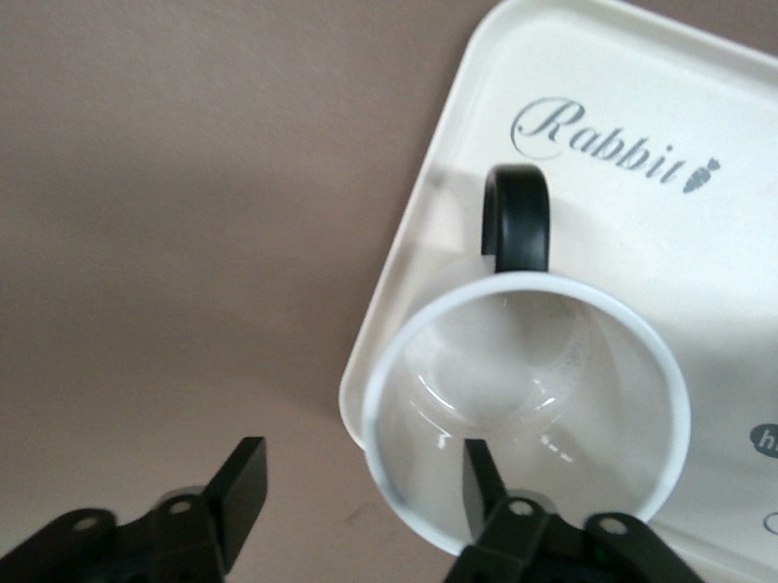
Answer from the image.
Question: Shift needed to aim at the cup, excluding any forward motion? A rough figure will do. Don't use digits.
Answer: right seven centimetres, up three centimetres

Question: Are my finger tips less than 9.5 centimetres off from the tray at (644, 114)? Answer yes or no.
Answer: no

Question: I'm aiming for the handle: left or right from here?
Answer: right

